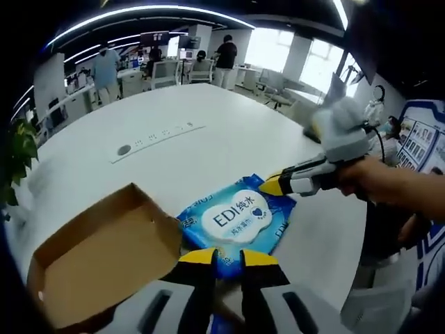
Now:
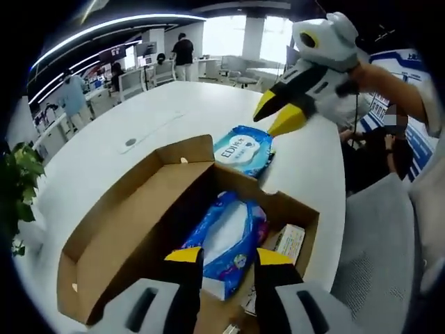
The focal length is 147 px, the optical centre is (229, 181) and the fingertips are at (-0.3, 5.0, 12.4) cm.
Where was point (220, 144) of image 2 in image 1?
[218, 198]
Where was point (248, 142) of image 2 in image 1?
[258, 207]
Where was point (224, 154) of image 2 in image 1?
[218, 220]
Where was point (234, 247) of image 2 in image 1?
out of view
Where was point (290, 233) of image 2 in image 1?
out of view
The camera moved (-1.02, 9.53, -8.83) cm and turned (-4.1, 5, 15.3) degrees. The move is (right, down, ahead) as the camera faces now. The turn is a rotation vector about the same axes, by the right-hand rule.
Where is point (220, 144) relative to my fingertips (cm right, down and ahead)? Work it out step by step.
Match in image 1: (218, 198)
Lens distortion: small
With the camera's turn undone = (218, 198) rotated by (4.1, -5, -15.3) degrees = (209, 192)
Shift in y = 192 - 144 = 48 px
Pixels from centre = 192 - 181 = 11 px
Depth = (focal length * move down - pixels from centre * move ahead) / shift = (147 * 9.53 - 11 * (-8.83)) / 48 = (1400.91 - (-97.13)) / 48 = 1498.04 / 48 = 31.2 cm
Right of the camera ~ -2.1 cm
Down from the camera ~ -8.1 cm
From the fingertips = (right, down, depth) - fingertips = (-2.1, -8.1, 31.2) - (-0.3, 5.0, 12.4) = (-1.8, -13.1, 18.8) cm
Is that point where the fingertips would close? no
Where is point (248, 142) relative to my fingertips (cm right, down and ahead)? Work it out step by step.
Match in image 1: (258, 207)
Lens distortion: small
With the camera's turn undone = (258, 207) rotated by (4.1, -5, -15.3) degrees = (249, 189)
Shift in y = 189 - 142 = 47 px
Pixels from centre = 189 - 181 = 8 px
Depth = (focal length * move down - pixels from centre * move ahead) / shift = (147 * 9.53 - 8 * (-8.83)) / 47 = (1400.91 - (-70.64)) / 47 = 1471.55 / 47 = 31.3 cm
Right of the camera ~ 4.2 cm
Down from the camera ~ -8.7 cm
From the fingertips = (right, down, depth) - fingertips = (4.2, -8.7, 31.3) - (-0.3, 5.0, 12.4) = (4.5, -13.7, 18.9) cm
Is that point where the fingertips would close? no
